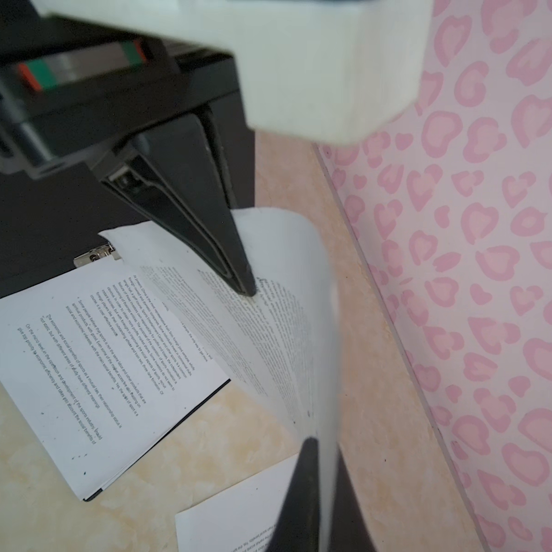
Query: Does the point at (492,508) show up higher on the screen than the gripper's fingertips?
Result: No.
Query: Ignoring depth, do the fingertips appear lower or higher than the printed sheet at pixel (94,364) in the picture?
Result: Lower.
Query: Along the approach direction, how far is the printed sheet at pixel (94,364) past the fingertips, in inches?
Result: 8.4 inches.
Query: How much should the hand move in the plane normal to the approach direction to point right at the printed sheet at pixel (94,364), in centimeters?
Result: Left: 25.0 centimeters and down: 15.2 centimeters.
